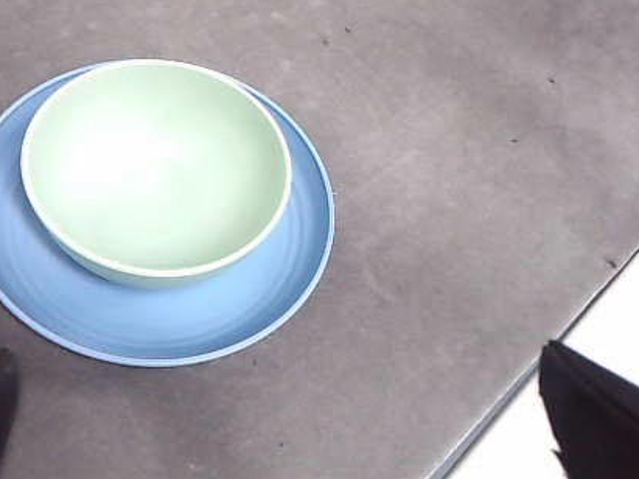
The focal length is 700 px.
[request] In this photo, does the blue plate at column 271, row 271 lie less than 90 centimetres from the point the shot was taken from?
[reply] Yes
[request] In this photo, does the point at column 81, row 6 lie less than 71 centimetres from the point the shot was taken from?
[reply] Yes
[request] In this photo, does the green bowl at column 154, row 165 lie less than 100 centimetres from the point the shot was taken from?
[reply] Yes
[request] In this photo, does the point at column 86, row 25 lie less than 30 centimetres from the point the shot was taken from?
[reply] No
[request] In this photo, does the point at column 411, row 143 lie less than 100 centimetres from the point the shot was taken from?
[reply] Yes
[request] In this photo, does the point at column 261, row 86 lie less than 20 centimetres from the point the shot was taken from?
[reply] No
